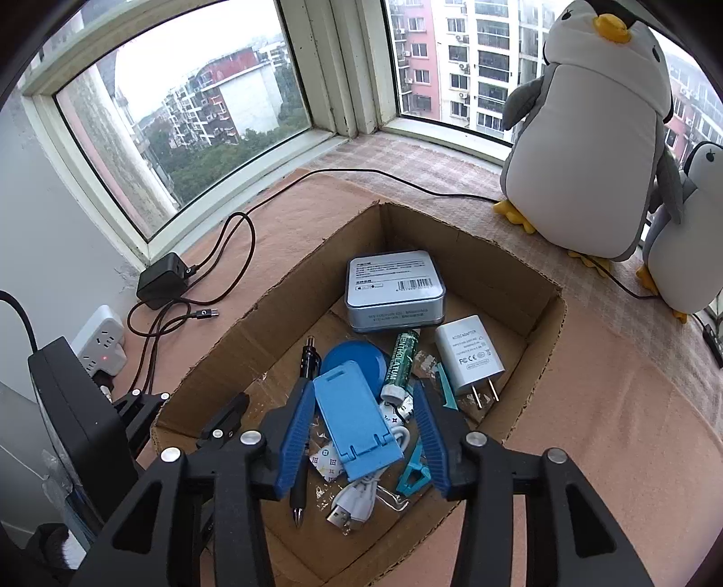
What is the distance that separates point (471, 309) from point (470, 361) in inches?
2.49

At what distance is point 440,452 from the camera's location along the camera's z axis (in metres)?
0.074

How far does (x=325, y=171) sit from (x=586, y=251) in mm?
363

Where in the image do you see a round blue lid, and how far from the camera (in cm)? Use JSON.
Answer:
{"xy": [361, 359], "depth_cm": 19.8}

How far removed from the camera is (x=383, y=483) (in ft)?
0.530

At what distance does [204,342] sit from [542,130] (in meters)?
0.393

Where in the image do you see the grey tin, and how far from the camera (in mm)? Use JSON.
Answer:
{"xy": [395, 288], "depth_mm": 189}

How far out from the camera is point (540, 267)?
0.783 feet

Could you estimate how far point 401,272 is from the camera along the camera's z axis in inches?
7.97

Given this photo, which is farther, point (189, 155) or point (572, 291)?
point (189, 155)

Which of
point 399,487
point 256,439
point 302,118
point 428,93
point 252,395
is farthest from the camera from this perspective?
point 302,118

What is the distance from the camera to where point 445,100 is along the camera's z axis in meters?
0.340

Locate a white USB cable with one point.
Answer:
(361, 494)

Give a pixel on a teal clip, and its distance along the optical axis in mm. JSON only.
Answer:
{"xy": [413, 473], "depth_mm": 156}

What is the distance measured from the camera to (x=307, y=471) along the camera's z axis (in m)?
0.164

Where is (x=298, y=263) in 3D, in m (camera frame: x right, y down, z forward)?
(-0.046, -0.035, 0.193)

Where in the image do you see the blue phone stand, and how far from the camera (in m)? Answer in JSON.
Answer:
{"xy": [355, 424], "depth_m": 0.166}

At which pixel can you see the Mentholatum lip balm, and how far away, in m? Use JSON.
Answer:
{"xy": [402, 361], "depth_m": 0.183}

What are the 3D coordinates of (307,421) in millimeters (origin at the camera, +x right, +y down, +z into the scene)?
(-21, 40, 98)

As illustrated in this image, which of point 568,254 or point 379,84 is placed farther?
point 379,84

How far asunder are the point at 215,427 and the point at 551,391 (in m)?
0.249

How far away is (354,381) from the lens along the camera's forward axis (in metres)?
0.182

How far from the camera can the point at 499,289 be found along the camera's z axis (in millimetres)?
192
